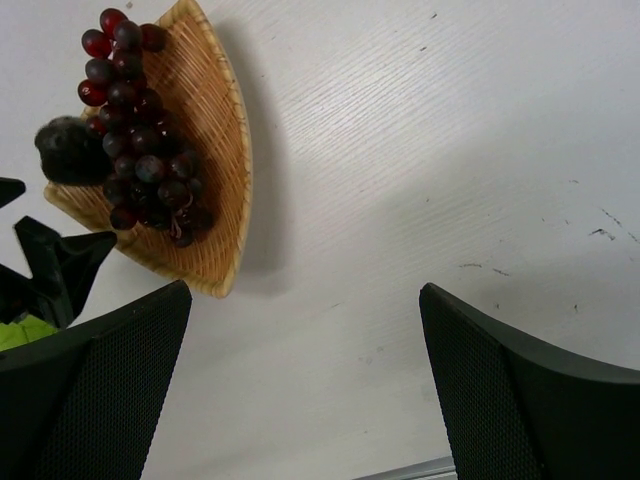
Seen from the wrist camera, if a straight sideways move brings the gripper against the grapes at (141,140), which side of the grapes at (141,140), right or left, stays untouched?
left
Swinging the camera left or right: which one points it more at the grapes at (141,140)?
left
